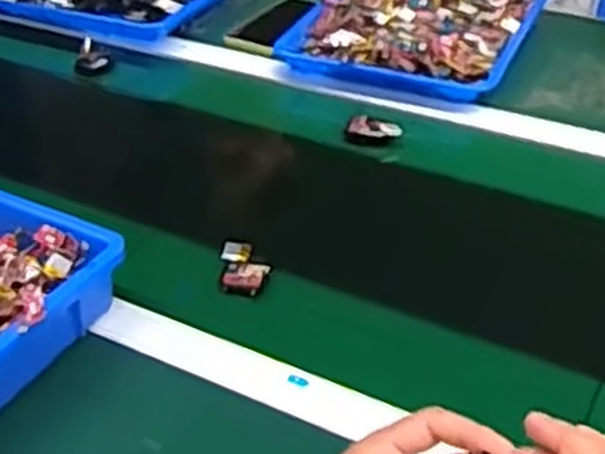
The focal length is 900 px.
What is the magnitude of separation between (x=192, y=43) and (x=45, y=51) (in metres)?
0.183

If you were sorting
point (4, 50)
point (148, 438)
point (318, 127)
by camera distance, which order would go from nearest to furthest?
point (148, 438) < point (318, 127) < point (4, 50)

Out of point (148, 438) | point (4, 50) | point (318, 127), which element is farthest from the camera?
point (4, 50)

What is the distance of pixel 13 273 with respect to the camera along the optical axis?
648 millimetres

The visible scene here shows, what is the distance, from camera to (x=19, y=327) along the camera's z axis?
1.898 feet

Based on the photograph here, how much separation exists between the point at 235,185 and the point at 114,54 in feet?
1.705

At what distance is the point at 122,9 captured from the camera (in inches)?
43.36

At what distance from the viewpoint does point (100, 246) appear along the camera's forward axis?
65.7 cm

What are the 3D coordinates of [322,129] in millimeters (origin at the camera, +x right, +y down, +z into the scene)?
(19, -106, 997)

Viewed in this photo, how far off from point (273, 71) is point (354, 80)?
0.309 ft

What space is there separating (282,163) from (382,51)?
51.1cm

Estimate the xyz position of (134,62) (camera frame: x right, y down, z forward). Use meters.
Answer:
(-0.195, -0.190, 1.036)

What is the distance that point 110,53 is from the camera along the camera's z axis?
3.405 feet

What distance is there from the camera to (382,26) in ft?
3.390

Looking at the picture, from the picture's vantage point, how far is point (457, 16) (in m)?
1.068

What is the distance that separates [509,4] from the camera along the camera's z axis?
3.640 ft

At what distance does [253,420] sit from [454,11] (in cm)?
63.5

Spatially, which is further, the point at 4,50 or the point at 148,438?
the point at 4,50

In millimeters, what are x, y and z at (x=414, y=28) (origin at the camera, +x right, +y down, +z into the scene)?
(121, -222, 1047)

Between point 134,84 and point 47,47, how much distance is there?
0.126 meters

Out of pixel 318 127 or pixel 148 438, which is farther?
pixel 318 127

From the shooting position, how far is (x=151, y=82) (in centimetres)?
105.3
